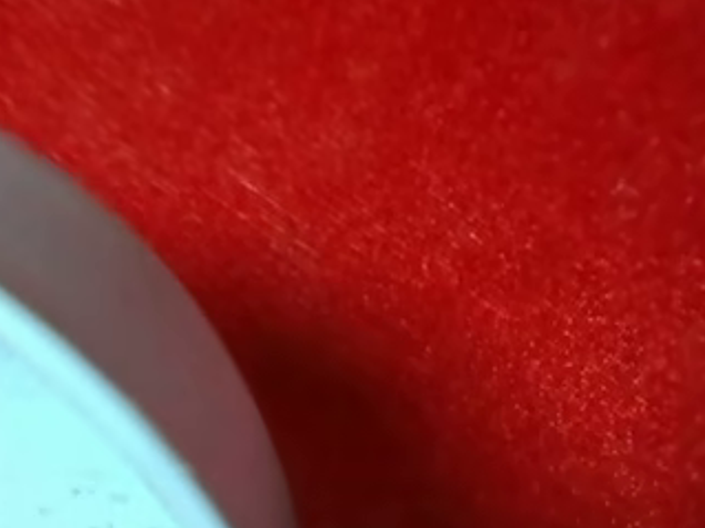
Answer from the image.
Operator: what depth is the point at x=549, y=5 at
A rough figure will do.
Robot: 20 cm from the camera.
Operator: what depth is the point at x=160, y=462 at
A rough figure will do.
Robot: 9 cm from the camera.
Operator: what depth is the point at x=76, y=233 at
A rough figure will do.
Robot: 11 cm from the camera.
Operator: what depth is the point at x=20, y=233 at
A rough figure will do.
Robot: 9 cm from the camera.
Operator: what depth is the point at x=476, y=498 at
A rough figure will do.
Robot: 21 cm from the camera.
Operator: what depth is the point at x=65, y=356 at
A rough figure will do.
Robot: 8 cm from the camera.
